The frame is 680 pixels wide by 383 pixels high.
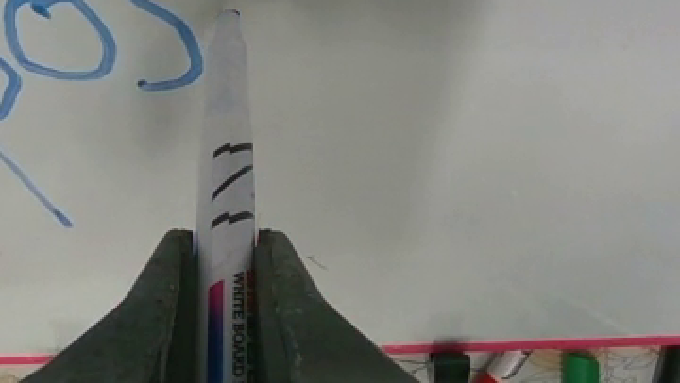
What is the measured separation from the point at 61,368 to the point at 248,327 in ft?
0.111

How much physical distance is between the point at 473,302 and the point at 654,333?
74 mm

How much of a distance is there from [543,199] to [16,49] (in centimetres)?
15.2

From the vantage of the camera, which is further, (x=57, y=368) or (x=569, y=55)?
(x=569, y=55)

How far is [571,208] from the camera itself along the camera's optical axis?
250 mm

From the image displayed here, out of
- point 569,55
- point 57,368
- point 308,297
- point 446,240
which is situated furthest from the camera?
point 446,240

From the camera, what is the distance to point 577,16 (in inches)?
7.34

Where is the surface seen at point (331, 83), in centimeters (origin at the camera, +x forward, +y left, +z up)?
(19.9, 0.3, 2.6)

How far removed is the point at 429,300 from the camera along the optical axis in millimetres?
294

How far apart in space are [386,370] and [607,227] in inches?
7.44

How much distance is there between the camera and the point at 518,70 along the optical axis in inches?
7.88

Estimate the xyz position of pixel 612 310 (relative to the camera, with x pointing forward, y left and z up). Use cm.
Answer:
(30.4, -9.4, -4.1)

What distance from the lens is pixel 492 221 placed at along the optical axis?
255mm

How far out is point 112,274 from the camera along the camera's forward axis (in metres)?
0.271

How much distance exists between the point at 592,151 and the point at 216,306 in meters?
0.142

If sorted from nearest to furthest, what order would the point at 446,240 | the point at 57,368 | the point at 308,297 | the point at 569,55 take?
1. the point at 57,368
2. the point at 308,297
3. the point at 569,55
4. the point at 446,240

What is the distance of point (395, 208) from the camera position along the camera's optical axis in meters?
0.246

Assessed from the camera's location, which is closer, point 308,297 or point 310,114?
point 308,297

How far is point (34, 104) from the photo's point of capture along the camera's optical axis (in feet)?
0.654

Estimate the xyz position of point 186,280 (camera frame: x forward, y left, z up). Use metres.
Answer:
(0.115, 0.022, -0.013)

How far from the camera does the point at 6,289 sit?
0.905 feet

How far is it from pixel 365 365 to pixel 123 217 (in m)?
0.170
